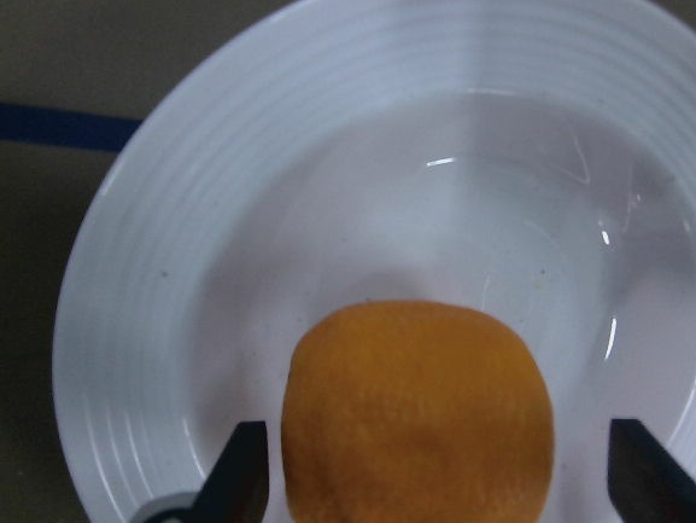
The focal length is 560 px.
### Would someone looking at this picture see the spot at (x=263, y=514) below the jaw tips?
Yes.

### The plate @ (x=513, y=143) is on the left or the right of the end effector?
Right.

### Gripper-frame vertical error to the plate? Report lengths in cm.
Up by 8.3 cm.

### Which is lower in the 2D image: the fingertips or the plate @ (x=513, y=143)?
The fingertips.

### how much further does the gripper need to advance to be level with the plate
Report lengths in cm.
0.9 cm.

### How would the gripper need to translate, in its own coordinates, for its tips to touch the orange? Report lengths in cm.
Left by 0.6 cm, up by 1.7 cm and back by 2.6 cm.

